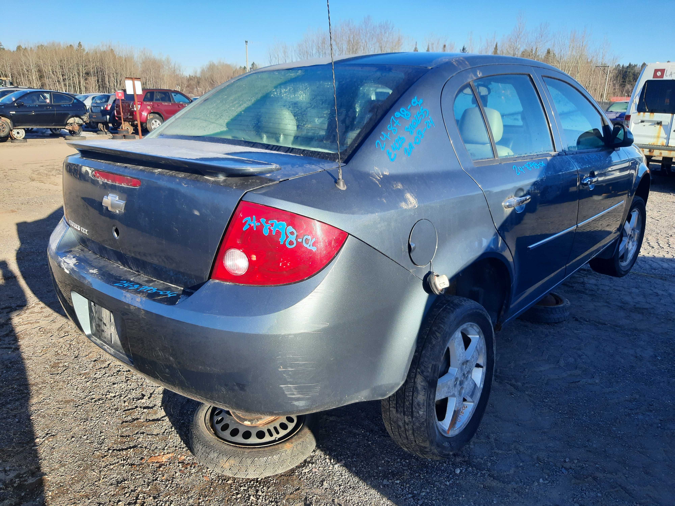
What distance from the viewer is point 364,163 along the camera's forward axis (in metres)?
1.86

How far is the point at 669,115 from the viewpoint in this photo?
9555 millimetres

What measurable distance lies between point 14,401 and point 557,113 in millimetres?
3525

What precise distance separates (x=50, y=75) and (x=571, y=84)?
8062cm

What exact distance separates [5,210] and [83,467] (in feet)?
19.5

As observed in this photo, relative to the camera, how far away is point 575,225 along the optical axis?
312cm

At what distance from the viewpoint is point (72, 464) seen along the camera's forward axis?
7.07 ft

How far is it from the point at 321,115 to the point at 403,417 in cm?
133

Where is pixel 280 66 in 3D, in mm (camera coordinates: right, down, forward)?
(-333, -1097, 2896)

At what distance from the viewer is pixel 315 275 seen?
159cm

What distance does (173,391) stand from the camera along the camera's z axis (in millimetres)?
1935

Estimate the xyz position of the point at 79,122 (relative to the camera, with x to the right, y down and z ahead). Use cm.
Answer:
(-1016, -515, 1945)

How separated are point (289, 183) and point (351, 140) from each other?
41cm

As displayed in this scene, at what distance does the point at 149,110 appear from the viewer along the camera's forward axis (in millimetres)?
20109

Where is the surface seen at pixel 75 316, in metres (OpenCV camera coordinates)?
(-1.15, 0.28, 2.17)

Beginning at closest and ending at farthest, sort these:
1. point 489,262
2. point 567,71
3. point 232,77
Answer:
point 489,262
point 232,77
point 567,71

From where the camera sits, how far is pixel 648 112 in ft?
32.3

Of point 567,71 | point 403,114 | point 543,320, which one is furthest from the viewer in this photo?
point 567,71

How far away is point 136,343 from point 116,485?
2.28 feet

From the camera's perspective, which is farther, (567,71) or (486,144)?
(567,71)

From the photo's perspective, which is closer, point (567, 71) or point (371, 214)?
point (371, 214)

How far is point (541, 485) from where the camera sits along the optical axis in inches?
82.4

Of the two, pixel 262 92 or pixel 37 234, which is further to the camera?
pixel 37 234
